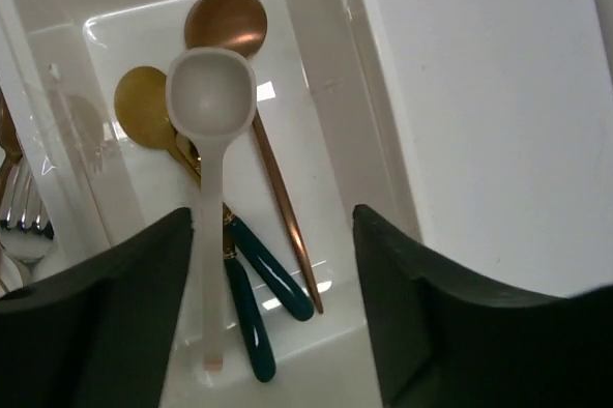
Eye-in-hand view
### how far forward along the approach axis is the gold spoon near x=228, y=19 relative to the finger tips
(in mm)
Approx. 132 millimeters.

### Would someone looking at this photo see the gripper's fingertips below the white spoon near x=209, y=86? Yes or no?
Yes.

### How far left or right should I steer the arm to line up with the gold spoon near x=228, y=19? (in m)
Maybe 0.028 meters to the left.

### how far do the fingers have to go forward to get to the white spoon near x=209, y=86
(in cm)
About 8.7 centimeters, forward only.

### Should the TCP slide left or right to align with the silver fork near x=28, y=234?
The answer is left.

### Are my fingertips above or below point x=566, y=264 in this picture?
In the picture, the fingertips are above point x=566, y=264.

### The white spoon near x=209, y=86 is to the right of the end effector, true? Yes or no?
No

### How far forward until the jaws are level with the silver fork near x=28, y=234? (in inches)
1.3 inches.

